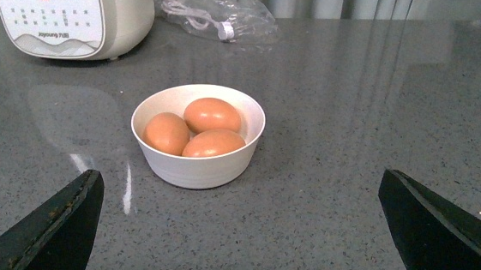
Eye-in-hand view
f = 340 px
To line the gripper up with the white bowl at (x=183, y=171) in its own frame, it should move 2.8 centimeters to the left and 11.5 centimeters down.
